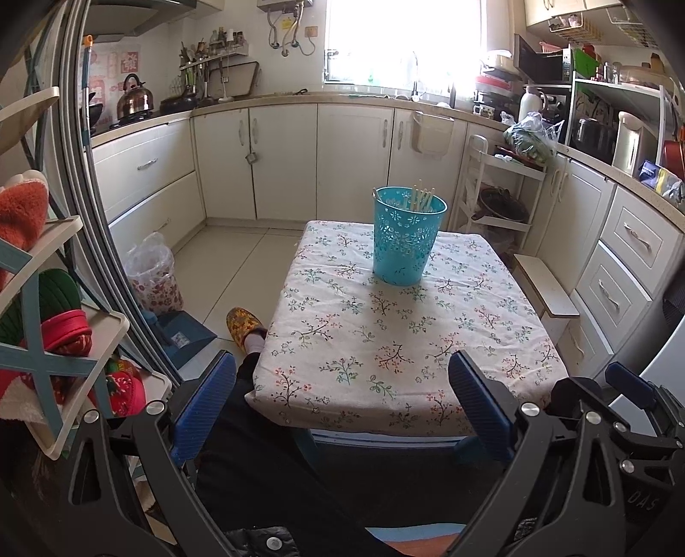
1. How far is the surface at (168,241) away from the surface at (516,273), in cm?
170.1 centimetres
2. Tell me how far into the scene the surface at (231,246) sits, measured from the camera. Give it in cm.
139.3 centimetres
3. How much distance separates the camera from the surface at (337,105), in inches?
42.3 inches
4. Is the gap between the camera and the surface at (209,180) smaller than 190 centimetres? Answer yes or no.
yes
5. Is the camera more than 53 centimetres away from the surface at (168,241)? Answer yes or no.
yes
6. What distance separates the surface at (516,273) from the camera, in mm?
933 millimetres
